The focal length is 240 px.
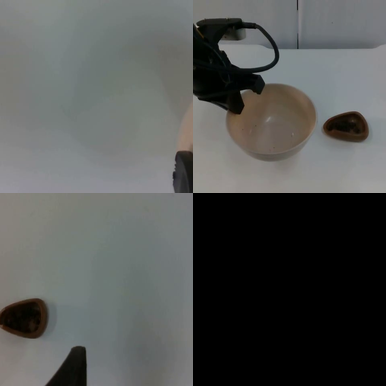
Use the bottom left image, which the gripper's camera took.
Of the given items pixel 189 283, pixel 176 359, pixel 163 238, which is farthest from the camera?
pixel 163 238

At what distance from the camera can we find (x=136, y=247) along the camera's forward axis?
0.528m

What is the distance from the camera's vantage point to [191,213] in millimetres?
554

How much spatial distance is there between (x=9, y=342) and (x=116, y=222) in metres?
0.339

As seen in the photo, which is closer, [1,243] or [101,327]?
[101,327]

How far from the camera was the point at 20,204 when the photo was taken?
596 mm

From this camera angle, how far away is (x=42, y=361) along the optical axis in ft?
1.466

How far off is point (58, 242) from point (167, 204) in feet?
0.858

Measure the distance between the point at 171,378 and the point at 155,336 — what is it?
0.246 feet

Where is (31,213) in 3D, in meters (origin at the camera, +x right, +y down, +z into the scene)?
(-0.151, -0.179, 0.584)

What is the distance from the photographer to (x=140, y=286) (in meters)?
0.492

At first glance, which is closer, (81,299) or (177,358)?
(177,358)

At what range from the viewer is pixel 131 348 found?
1.460 feet

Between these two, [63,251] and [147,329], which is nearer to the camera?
[147,329]

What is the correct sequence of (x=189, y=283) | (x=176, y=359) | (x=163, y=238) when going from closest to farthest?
(x=176, y=359) < (x=189, y=283) < (x=163, y=238)

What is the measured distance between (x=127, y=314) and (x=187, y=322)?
0.110 metres

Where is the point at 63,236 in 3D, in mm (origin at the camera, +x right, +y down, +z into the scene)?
(-73, -118, 552)

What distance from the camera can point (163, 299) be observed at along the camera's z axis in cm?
47.7

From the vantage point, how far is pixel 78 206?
582 mm

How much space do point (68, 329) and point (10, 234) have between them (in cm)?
26.3

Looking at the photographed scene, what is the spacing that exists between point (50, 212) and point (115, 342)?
0.338m

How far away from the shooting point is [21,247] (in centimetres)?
54.7

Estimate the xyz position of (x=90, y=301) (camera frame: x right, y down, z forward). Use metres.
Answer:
(-0.011, 0.024, 0.486)
